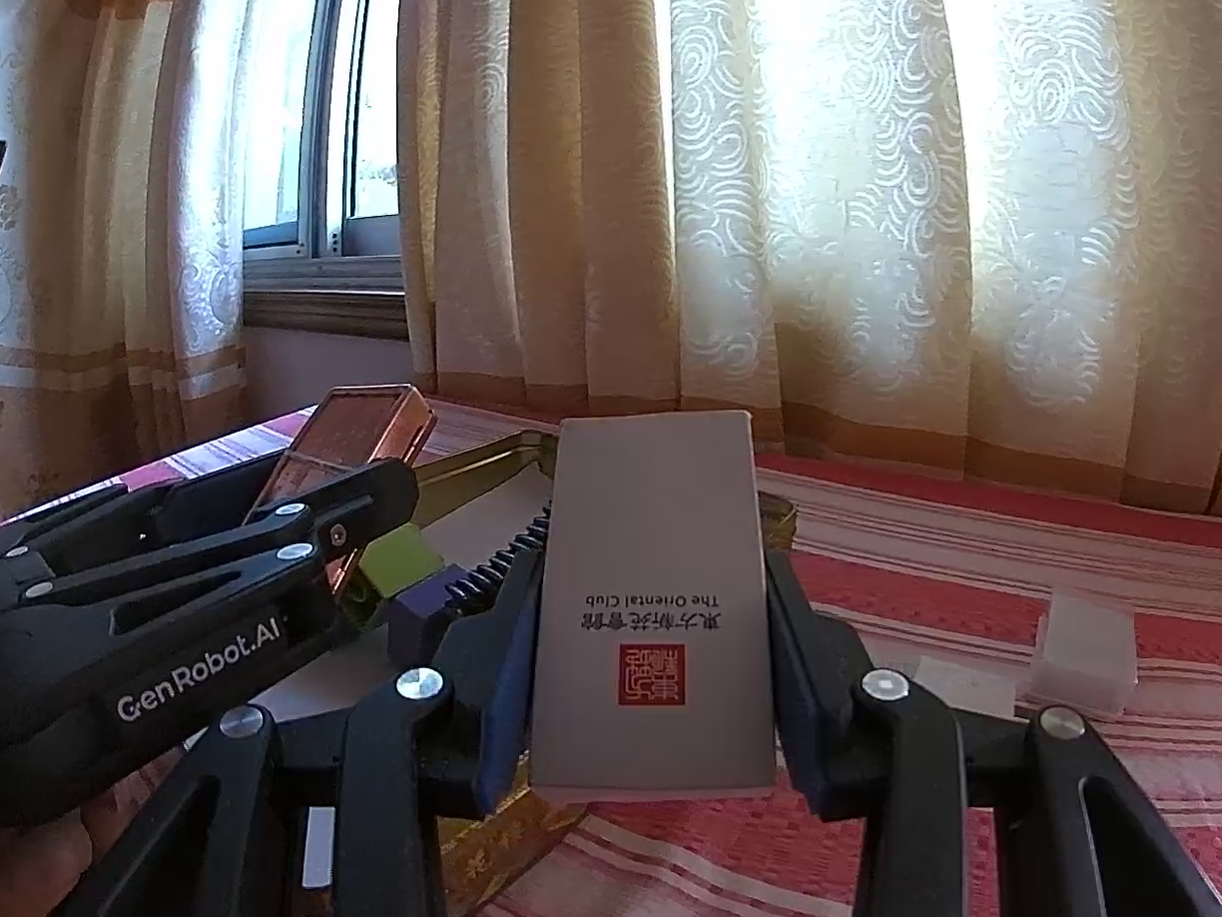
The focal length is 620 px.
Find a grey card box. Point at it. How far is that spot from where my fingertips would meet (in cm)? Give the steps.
Where the fingertips would meet: pixel (651, 577), depth ≈ 12.9 cm
Grey card box: pixel (654, 599), depth ≈ 10.2 cm
Ahead = object depth − fingertip depth = 10.2 − 12.9 = -2.7 cm
Right of the fingertips ≈ 0.0 cm
Down from the fingertips ≈ -0.4 cm
Distance = √(ahead² + right² + down²) = √((-2.7)² + 0.0² + (-0.4)²) = 2.7 cm
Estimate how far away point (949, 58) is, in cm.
36.9
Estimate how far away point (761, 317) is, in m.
0.494
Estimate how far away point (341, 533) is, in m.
0.129
